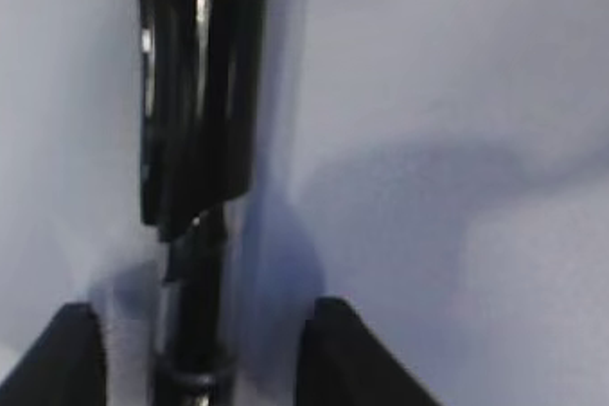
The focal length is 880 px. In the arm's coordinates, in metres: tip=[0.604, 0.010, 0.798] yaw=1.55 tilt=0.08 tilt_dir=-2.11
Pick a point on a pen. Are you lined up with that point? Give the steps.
Pen: at (196, 158)
Spot straight below the gripper: (194, 327)
Error right in the picture ≈ 0.000 m
Error up in the picture ≈ 0.027 m
Picture right, in the arm's axes = (cos(yaw), sin(yaw)) = (cos(1.55), sin(1.55)) = (0.021, 1.000)
Picture up, in the arm's axes = (-sin(yaw), cos(yaw)) = (-1.000, 0.021)
Move = error right · picture right + error up · picture up = 0.000 · (0.021, 1.000) + 0.027 · (-1.000, 0.021) = (-0.027, 0.001) m
Target = tip + move = (0.604, 0.010) + (-0.027, 0.001) = (0.577, 0.011) m
Length of the move = √((-0.027)² + 0.001²) = 0.027 m
Lined up (within 0.02 m)? 0.027 ≥ 0.02, so no
